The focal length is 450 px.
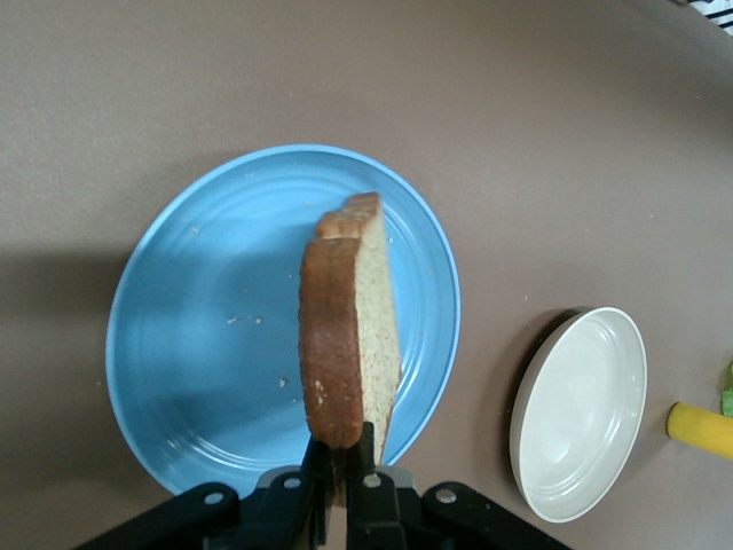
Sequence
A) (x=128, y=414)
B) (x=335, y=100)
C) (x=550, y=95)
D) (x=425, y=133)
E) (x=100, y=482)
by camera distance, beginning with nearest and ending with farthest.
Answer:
(x=128, y=414) < (x=100, y=482) < (x=335, y=100) < (x=425, y=133) < (x=550, y=95)

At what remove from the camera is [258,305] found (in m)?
0.236

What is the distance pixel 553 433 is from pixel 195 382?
337 millimetres

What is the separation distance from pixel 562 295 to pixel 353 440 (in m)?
0.324

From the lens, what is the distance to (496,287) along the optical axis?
0.350 m

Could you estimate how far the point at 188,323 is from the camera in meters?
0.215

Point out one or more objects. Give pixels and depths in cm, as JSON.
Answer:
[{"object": "slice", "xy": [349, 327], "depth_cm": 12.9}, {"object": "plate", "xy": [206, 344], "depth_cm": 22.3}]

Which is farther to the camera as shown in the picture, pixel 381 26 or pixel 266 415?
pixel 381 26

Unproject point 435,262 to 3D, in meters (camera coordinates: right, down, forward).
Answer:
(0.040, -0.010, 0.271)

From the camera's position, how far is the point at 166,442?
0.203m

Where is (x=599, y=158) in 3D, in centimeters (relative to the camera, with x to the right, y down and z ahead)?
(21.2, -11.2, 40.7)

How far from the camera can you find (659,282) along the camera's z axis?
1.648 ft

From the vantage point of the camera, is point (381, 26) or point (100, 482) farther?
point (381, 26)

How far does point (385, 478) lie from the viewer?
121 mm

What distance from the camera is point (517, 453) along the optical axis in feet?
1.183

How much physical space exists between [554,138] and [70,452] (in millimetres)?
389

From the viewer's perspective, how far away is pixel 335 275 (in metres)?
0.133
